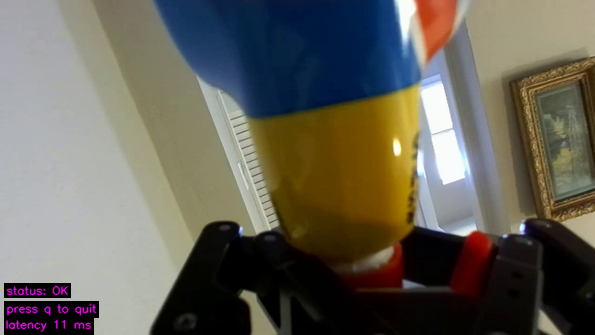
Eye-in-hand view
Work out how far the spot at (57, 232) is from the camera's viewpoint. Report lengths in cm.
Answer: 60.1
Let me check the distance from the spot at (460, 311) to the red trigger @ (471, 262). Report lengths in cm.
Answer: 1.8
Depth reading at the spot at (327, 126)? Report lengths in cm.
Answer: 8.3
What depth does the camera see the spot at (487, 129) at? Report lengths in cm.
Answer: 112.5
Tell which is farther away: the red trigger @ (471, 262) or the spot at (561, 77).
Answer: spot at (561, 77)
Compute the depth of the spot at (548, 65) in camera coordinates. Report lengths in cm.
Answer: 106.4
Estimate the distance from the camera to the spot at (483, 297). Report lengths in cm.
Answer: 8.4
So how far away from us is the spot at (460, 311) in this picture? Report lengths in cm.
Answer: 8.5
